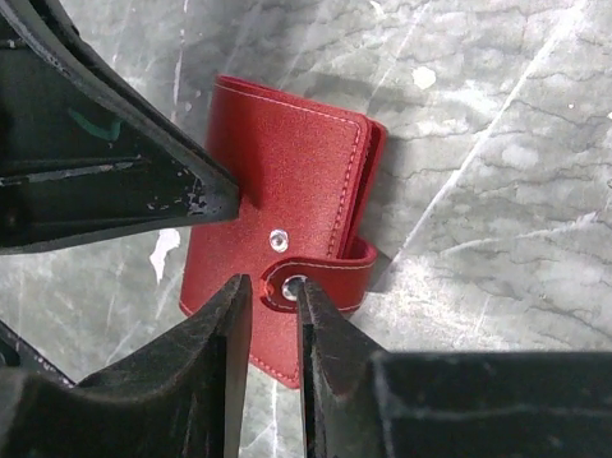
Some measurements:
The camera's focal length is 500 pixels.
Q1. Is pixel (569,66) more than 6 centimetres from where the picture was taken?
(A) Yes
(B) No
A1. (A)

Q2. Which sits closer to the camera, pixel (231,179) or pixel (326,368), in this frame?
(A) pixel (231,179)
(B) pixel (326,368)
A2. (B)

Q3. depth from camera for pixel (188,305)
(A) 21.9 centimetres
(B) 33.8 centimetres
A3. (A)

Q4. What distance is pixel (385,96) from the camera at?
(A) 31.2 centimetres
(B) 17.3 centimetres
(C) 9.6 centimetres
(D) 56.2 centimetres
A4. (B)

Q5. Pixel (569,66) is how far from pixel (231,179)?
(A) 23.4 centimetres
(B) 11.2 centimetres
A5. (B)

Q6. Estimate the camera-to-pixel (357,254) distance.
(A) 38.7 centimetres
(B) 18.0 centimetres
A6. (B)

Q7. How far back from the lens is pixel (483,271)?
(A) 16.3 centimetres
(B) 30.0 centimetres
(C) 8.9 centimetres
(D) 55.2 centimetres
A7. (A)

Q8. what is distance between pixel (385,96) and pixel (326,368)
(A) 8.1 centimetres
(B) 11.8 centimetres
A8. (B)

